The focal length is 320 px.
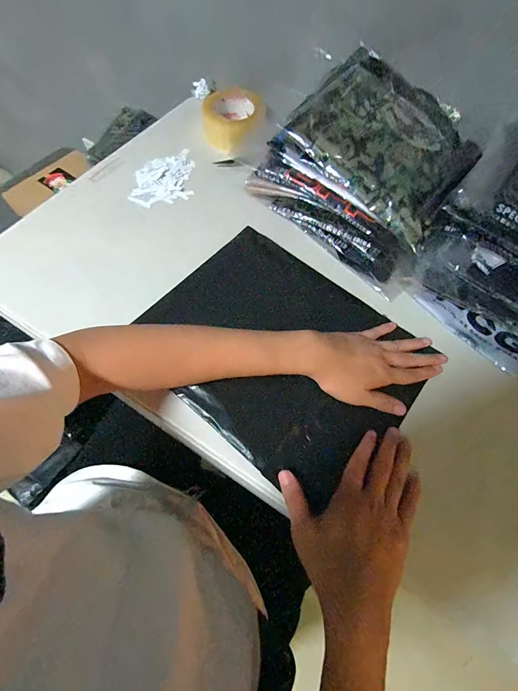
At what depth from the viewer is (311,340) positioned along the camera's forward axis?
0.37 m

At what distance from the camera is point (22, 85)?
1.10 m

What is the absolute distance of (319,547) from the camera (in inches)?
12.19

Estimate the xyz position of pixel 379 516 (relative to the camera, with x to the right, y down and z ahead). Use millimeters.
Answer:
(121, 171, 317)

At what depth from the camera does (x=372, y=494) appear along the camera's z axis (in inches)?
13.08

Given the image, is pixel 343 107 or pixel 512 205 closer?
pixel 512 205

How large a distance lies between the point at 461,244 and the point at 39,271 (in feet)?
2.14

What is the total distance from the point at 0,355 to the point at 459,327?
1.747ft

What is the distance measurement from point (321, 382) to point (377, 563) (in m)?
0.18

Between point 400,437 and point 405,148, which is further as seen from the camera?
point 405,148

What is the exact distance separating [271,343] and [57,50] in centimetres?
126.0

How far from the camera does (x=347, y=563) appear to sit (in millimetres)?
297

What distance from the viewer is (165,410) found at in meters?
0.38

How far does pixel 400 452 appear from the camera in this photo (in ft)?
1.18

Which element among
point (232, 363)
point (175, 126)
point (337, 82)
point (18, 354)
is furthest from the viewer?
point (175, 126)

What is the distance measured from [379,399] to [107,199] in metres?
0.53

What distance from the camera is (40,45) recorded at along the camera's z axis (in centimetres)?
95.8

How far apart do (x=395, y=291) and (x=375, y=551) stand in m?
0.34

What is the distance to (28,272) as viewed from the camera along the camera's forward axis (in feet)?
1.74

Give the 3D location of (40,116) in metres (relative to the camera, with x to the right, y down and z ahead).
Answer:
(-0.876, -0.915, 1.265)

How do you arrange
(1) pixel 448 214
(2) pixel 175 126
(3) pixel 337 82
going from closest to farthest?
(1) pixel 448 214
(3) pixel 337 82
(2) pixel 175 126

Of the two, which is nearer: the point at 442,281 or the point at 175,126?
the point at 442,281

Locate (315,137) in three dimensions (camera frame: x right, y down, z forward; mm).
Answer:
(75, -276, 420)
